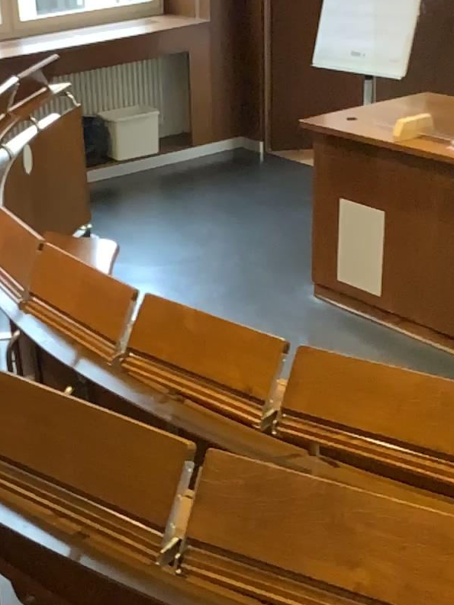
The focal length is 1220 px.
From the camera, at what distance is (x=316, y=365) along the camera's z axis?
288 cm

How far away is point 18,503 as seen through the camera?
2387 mm

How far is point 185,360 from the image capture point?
10.4 feet

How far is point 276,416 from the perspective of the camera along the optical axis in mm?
2956

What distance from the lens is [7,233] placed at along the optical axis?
408 cm

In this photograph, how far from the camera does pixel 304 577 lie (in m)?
1.94

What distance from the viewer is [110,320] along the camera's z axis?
3452 millimetres

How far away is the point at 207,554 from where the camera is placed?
205 centimetres

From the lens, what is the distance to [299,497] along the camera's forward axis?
1.96m
